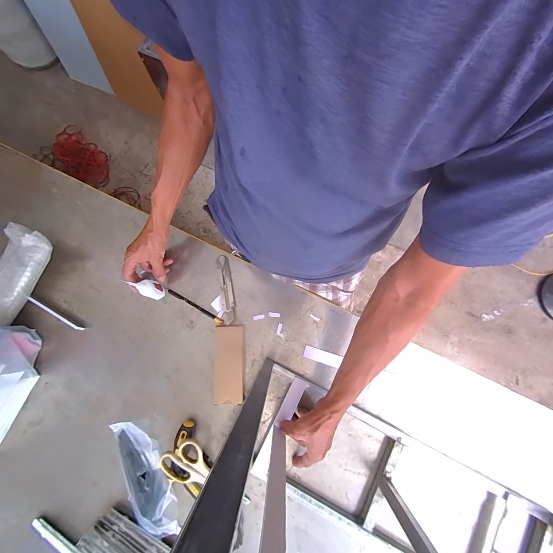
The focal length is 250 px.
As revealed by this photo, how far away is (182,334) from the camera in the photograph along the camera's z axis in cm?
54.8

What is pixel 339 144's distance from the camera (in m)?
0.213

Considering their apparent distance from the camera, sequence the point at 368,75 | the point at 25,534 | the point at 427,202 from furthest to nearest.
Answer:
the point at 25,534, the point at 427,202, the point at 368,75

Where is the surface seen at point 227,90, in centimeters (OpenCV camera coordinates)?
(-4.1, -15.8, 20.9)

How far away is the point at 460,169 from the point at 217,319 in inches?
19.01

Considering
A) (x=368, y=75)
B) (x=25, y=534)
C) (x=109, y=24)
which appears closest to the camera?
(x=368, y=75)

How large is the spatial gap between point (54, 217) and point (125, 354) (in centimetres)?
39.3

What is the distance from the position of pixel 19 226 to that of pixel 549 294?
7.179ft

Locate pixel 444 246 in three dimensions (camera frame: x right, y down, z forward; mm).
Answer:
(166, -30, 243)

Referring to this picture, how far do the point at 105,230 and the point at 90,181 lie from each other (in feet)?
3.767

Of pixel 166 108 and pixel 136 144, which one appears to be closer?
pixel 166 108

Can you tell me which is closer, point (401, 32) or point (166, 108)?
point (401, 32)

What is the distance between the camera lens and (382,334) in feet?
1.142

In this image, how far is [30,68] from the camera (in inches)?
60.04

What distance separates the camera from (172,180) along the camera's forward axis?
45.8 centimetres

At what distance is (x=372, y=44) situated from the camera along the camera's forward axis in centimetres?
14.5

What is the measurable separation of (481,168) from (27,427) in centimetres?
86.0

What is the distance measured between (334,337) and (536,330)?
1.430 m

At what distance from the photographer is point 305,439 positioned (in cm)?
41.6

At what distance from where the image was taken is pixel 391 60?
0.149m

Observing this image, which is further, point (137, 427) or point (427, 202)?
point (137, 427)

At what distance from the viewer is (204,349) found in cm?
54.3

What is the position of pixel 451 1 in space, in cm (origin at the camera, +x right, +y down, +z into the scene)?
(8.9, -13.9, 12.4)
